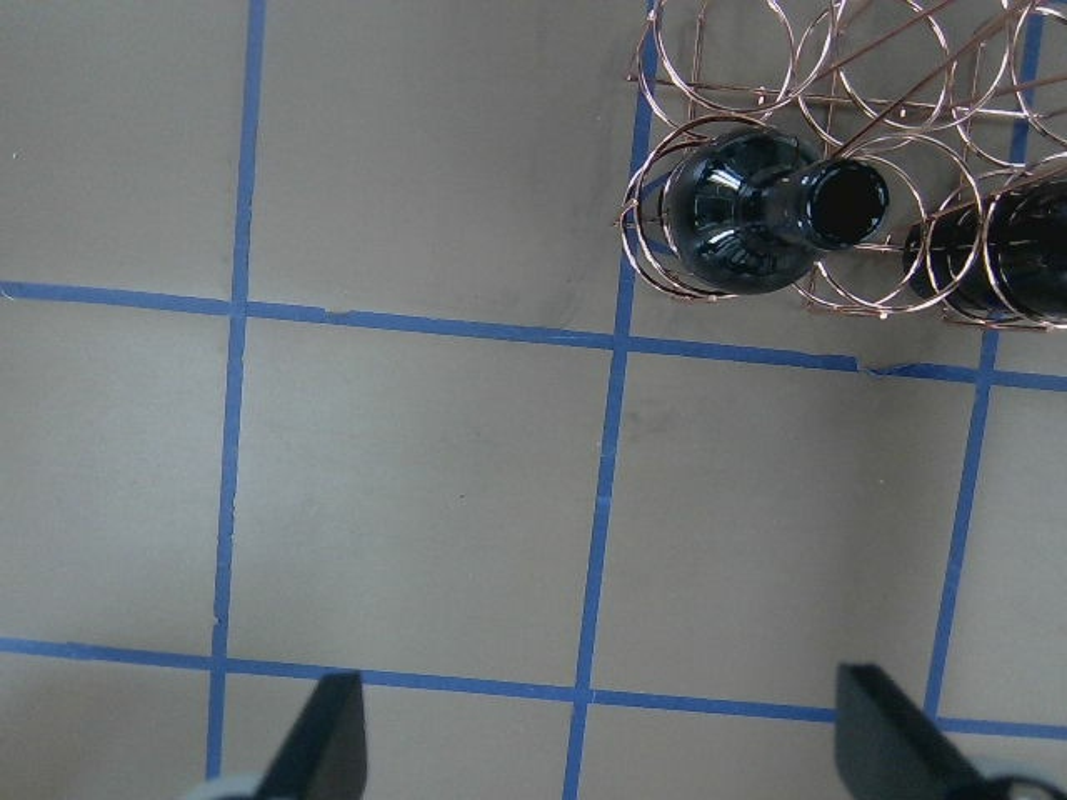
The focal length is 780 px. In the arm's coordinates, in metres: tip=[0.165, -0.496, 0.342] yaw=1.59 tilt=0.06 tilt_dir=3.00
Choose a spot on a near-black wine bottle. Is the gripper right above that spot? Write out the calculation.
Near-black wine bottle: at (754, 207)
Where the gripper would land: (552, 461)
Gap right in the picture ≈ 0.073 m
Gap up in the picture ≈ 0.122 m
Picture right, in the arm's axes = (cos(yaw), sin(yaw)) = (cos(1.59), sin(1.59)) = (-0.019, 1.000)
Picture up, in the arm's axes = (-sin(yaw), cos(yaw)) = (-1.000, -0.019)
Move = gap right * picture right + gap up * picture up = 0.073 * (-0.019, 1.000) + 0.122 * (-1.000, -0.019) = (-0.123, 0.071) m
Goal = tip + move = (0.165, -0.496) + (-0.123, 0.071) = (0.042, -0.425) m
Distance to move = sqrt((-0.123)^2 + 0.071^2) = 0.142 m
Lined up (within 0.02 m)? 0.142 >= 0.02, so no
